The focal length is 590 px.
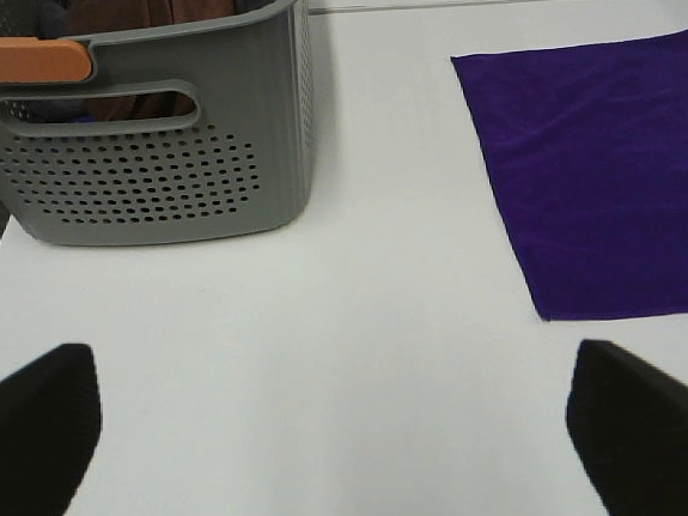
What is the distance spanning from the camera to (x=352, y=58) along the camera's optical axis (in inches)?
24.24

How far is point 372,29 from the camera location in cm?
64.7

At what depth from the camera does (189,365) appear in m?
0.404

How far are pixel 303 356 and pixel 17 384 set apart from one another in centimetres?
31.2

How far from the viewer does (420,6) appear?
0.671 meters

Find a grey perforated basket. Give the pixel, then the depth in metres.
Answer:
(159,171), 0.397 metres

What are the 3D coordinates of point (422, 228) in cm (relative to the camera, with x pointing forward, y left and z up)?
(47.0, -6.3, 2.4)

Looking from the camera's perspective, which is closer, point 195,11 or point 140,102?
point 140,102

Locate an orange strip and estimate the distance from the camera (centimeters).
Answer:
(14, 58), 31.0 centimeters

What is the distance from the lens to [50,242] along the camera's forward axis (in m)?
0.460

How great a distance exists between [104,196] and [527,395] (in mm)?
314

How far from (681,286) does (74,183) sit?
0.429 metres

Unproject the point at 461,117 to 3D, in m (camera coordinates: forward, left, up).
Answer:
(0.550, -0.110, 0.131)

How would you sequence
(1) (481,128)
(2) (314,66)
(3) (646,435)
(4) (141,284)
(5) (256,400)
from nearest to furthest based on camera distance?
(3) (646,435)
(5) (256,400)
(4) (141,284)
(1) (481,128)
(2) (314,66)

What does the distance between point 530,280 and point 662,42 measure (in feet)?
1.138

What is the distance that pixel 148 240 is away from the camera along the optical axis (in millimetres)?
457

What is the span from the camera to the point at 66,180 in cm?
39.9

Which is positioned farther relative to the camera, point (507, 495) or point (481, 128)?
point (481, 128)

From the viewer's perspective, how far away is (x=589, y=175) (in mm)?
495
